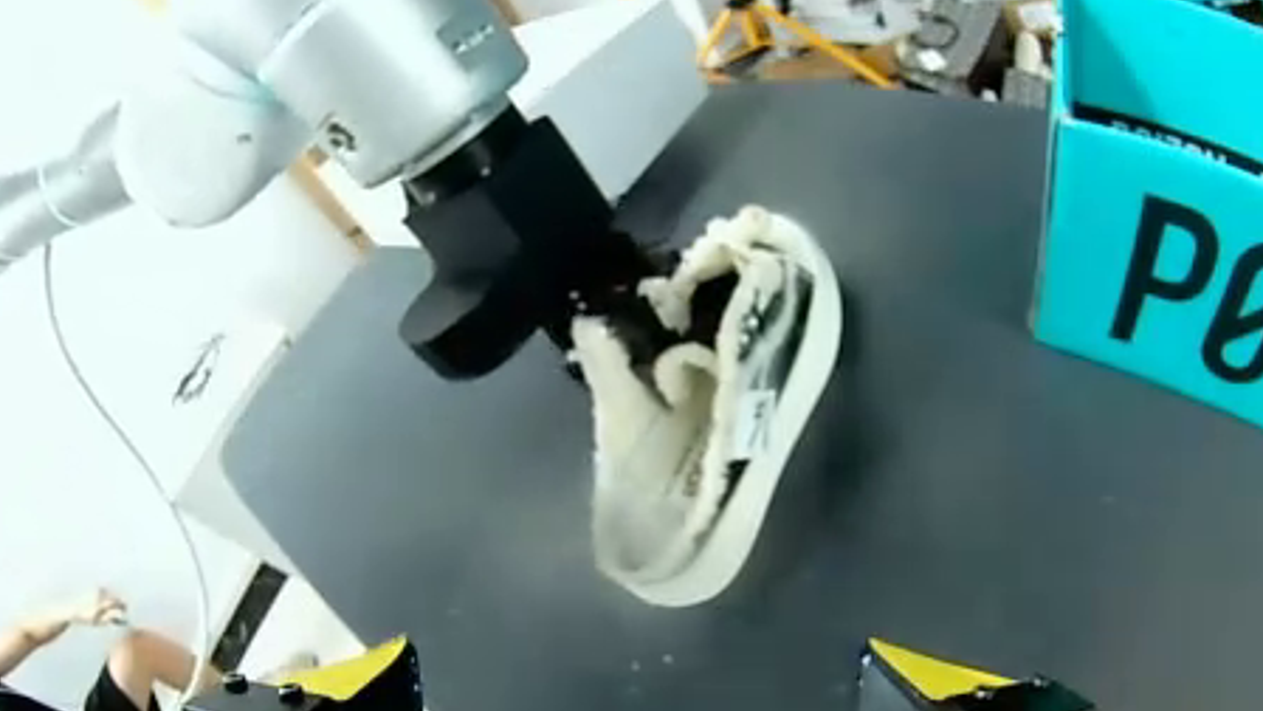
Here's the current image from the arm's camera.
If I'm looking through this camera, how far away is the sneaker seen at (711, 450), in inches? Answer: Around 11.1 in.
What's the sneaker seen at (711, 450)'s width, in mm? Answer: 124 mm or so.
